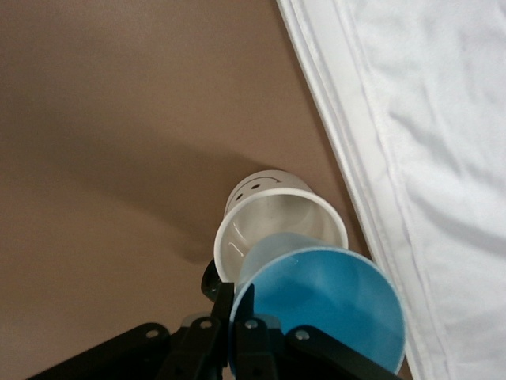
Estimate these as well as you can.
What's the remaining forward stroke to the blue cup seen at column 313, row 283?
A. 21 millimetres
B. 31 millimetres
B

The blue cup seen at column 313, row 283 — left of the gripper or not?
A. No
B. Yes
A

